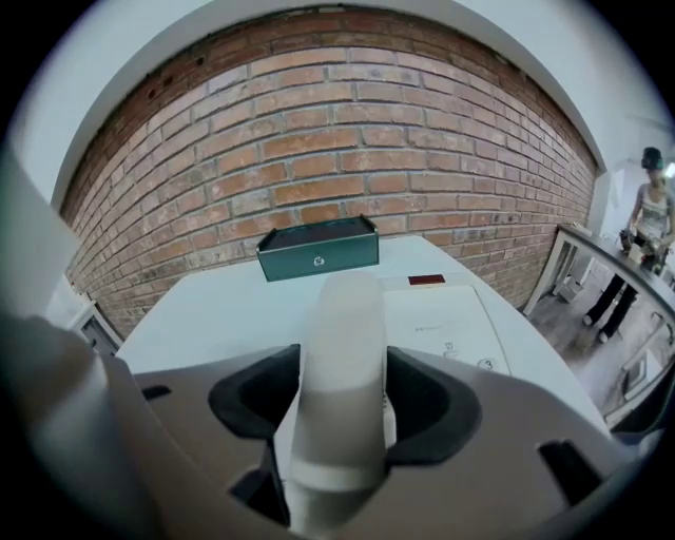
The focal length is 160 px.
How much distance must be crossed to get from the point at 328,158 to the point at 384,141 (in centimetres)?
14.8

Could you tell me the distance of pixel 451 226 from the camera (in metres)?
0.455

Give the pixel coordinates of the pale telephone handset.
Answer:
(344,315)

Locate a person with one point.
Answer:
[650,227]

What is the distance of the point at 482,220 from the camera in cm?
45.3

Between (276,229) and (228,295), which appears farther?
(276,229)

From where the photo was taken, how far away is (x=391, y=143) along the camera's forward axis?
1.085ft

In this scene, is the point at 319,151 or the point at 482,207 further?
the point at 482,207

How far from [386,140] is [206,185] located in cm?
48.8

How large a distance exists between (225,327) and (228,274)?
0.718 feet

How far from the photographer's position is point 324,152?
0.332m

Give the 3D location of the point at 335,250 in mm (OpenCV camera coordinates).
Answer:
(-6, -36, 303)

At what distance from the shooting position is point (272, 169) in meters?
0.338

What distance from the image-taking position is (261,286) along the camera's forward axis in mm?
328

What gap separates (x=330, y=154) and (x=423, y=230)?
344 mm

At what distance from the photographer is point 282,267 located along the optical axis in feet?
1.020

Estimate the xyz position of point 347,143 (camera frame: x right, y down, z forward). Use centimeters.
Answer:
(2.0, -30.2, 32.6)

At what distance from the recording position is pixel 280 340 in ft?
0.673

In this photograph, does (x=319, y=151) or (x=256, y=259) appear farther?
(x=256, y=259)
